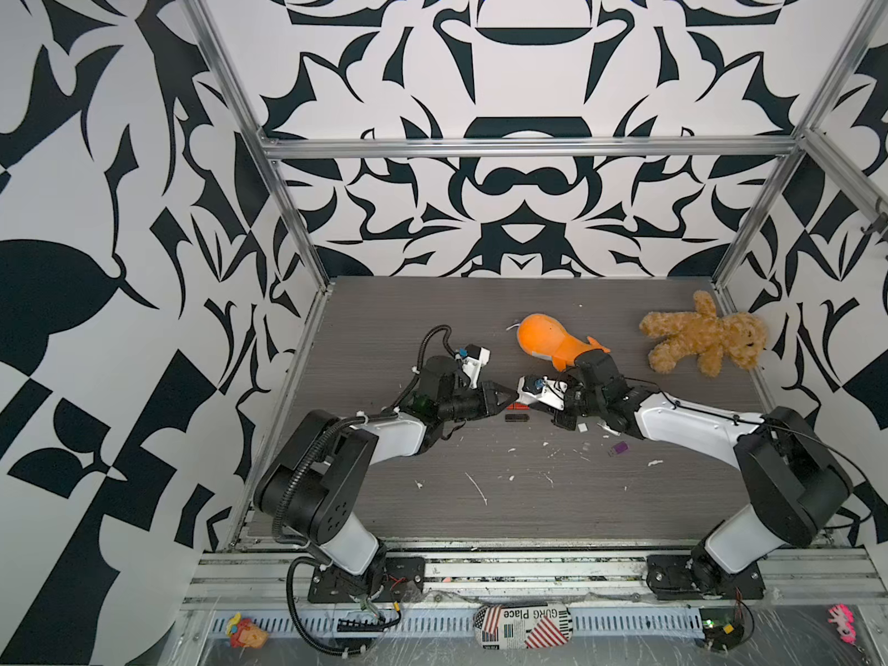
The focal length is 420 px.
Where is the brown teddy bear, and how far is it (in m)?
(738, 338), 1.000 m
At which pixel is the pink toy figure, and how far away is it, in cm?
(844, 619), 71.2 cm
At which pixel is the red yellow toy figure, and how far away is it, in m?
(241, 631), 0.678 m
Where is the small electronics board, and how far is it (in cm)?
(719, 624), 72.5 cm
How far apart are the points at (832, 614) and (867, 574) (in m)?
0.13
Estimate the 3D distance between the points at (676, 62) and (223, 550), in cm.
131.2
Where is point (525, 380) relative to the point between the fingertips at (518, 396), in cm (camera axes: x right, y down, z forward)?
1.1, -4.7, -10.4
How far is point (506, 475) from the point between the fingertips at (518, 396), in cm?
16.6
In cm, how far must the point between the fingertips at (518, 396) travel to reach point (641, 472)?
30.3
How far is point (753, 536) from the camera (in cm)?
55.4
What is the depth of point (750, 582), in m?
0.75
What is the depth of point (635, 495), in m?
0.85
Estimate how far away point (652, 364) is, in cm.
99.8
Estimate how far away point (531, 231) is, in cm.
114.0
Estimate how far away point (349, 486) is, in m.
0.47
